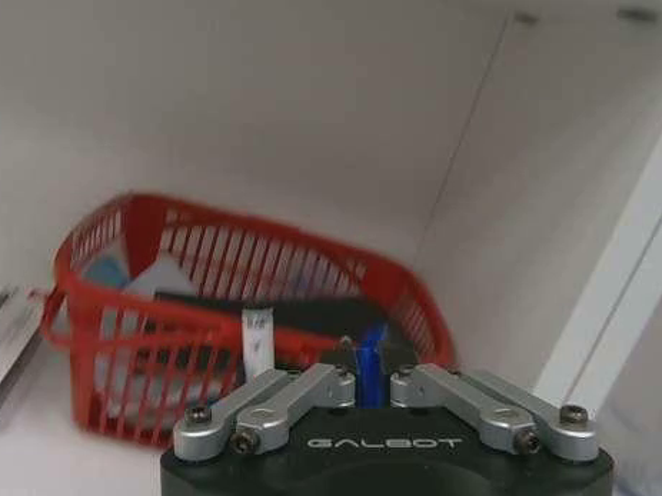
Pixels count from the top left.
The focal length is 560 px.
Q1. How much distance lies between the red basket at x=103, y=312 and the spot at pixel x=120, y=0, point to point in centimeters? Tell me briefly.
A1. The distance is about 24.3 centimetres.

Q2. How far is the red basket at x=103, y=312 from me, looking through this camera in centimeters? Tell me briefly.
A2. 30.9 centimetres or so.

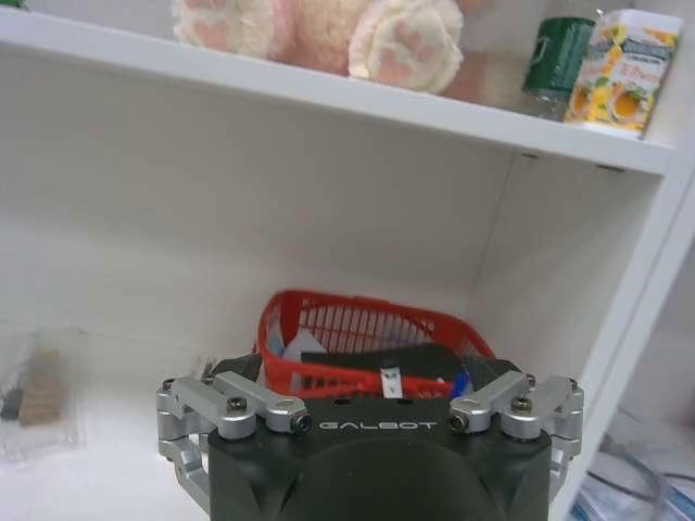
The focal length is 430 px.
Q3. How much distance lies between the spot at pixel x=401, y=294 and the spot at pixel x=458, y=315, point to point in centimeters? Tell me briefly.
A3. The distance is about 8.4 centimetres.

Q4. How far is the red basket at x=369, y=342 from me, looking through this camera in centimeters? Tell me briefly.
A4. 55.4 centimetres or so.

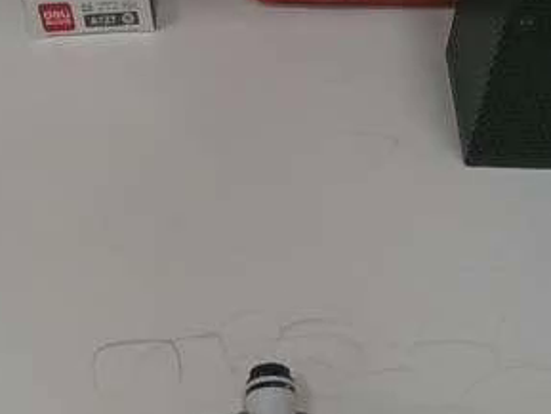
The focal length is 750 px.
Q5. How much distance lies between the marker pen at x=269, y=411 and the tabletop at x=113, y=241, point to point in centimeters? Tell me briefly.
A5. The distance is about 9.9 centimetres.

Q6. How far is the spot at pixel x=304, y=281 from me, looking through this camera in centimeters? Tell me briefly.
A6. 26.3 centimetres or so.

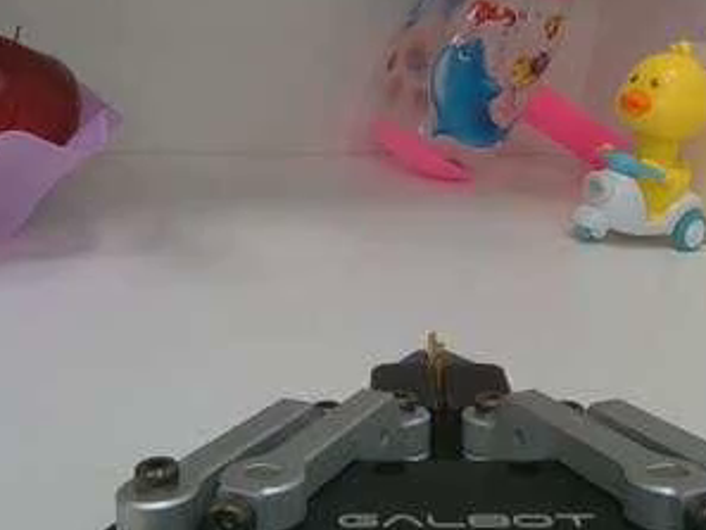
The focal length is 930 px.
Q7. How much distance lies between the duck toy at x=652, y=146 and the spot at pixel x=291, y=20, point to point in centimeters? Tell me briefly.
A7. The distance is about 25.9 centimetres.

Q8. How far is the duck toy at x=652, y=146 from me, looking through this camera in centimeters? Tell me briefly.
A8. 55.5 centimetres or so.

